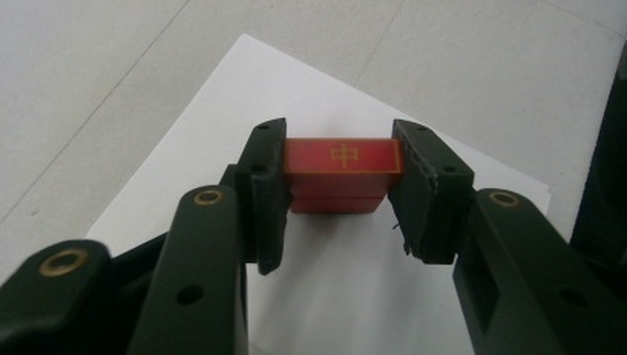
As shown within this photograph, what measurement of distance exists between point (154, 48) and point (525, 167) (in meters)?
0.174

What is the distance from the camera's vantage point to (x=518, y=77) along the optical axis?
6.17 inches

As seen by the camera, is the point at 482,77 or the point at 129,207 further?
the point at 482,77

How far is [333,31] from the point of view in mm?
160

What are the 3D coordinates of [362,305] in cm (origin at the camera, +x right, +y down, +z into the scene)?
(1.8, 4.7, 12.1)

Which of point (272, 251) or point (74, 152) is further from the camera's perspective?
point (74, 152)

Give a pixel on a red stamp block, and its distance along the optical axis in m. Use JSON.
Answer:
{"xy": [342, 169], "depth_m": 0.082}

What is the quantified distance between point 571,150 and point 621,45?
0.232 feet

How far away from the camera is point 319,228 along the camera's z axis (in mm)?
129

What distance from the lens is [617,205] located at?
13.7 cm

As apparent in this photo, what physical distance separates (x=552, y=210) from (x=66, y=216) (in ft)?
0.644

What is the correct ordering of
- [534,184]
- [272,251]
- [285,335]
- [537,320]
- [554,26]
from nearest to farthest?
[537,320] < [272,251] < [285,335] < [534,184] < [554,26]

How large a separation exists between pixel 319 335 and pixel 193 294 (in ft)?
0.257

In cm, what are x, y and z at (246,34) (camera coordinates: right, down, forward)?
(-3.2, -6.7, 15.6)

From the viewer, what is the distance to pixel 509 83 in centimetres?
15.6

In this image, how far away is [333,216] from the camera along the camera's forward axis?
131 mm

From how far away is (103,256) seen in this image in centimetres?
5.9

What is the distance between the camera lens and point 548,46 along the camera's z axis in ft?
0.536
